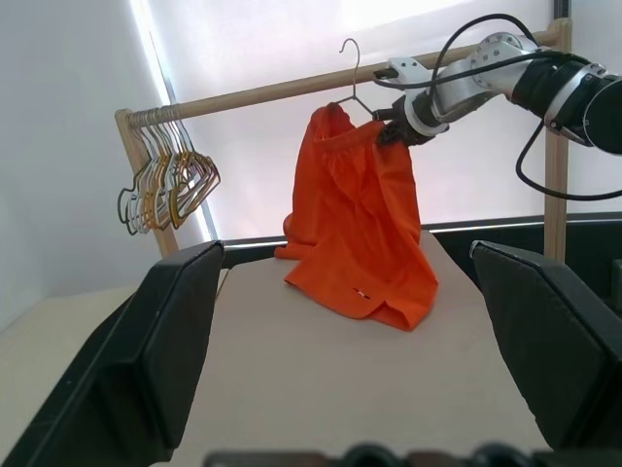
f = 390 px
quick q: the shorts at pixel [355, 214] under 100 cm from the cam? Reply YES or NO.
YES.
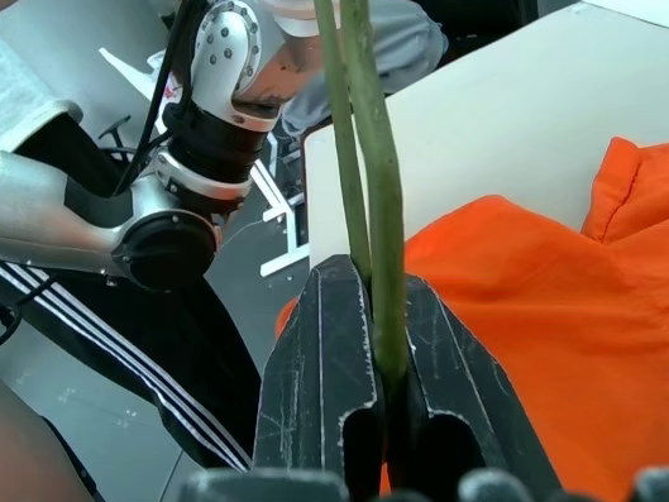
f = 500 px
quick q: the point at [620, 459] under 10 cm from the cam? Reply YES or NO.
NO.
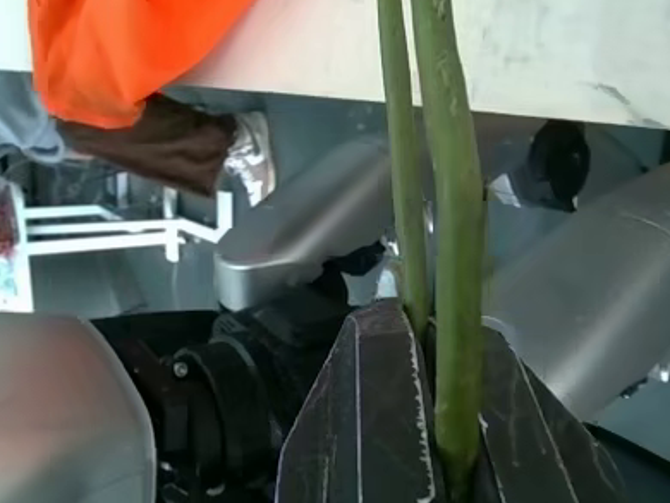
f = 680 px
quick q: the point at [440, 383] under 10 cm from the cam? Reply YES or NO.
YES.
